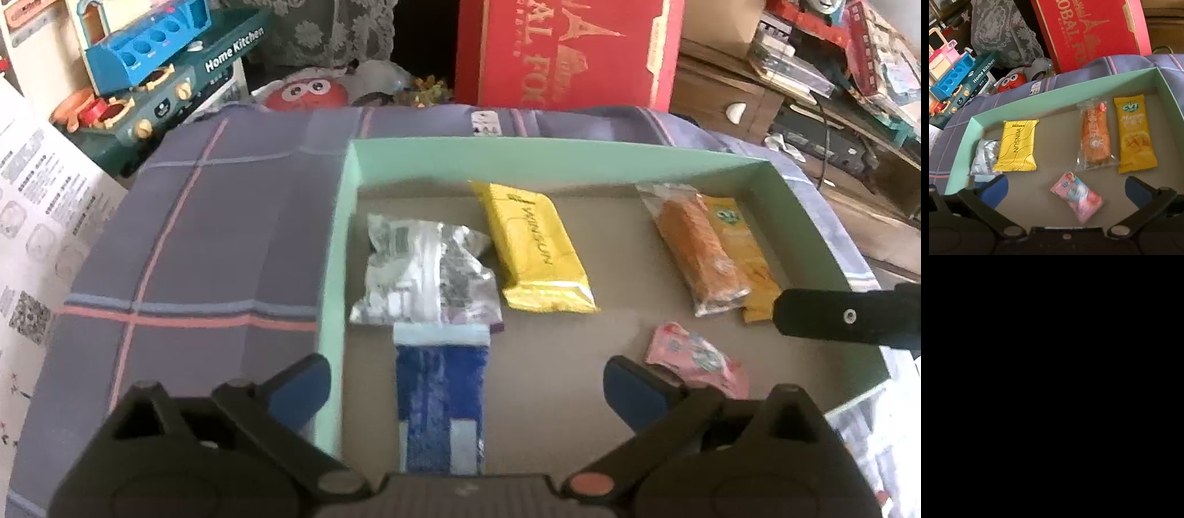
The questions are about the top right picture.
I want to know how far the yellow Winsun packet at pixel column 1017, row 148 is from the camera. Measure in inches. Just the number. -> 11.6
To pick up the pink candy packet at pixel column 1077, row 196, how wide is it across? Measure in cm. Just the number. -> 3.4
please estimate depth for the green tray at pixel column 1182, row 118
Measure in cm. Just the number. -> 18.7
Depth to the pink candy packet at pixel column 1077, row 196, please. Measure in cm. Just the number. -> 22.1
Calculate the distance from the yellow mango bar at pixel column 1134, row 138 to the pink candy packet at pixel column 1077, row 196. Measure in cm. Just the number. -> 11.0
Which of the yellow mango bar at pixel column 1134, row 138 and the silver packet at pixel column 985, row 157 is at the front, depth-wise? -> yellow mango bar
